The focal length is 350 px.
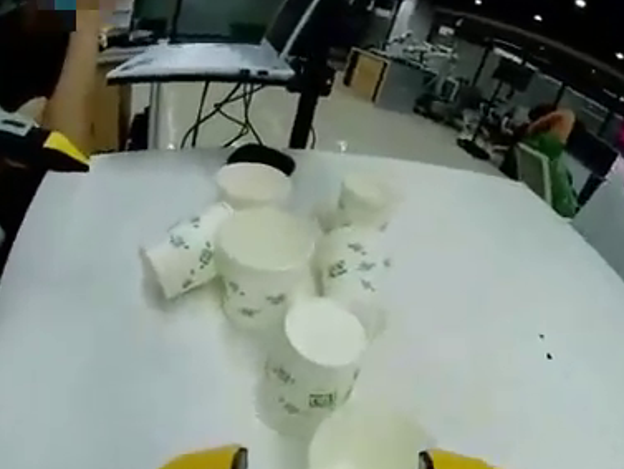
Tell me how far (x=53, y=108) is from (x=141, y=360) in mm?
424

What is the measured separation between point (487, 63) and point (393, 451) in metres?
5.577

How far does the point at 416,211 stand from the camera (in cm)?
56.0

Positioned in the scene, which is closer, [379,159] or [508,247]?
[508,247]

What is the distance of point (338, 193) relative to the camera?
1.765 feet

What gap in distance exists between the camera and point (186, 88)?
321.1cm

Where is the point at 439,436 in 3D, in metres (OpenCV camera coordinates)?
(0.106, 0.166, 0.240)

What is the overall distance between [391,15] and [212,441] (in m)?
6.078

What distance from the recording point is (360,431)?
0.502 ft

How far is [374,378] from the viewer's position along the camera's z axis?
0.910ft

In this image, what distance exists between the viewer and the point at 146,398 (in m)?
0.214

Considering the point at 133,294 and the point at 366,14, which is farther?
the point at 366,14

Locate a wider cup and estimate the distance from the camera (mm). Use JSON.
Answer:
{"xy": [268, 264], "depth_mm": 240}

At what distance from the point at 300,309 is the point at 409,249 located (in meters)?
0.286

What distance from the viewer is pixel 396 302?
36.5 cm

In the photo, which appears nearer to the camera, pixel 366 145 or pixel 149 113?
pixel 149 113

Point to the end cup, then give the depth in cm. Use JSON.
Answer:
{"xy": [361, 463], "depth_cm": 14.0}

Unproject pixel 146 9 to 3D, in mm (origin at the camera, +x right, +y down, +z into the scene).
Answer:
(-2510, -3500, 4037)

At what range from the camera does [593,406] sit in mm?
292

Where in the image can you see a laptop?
(237, 48)
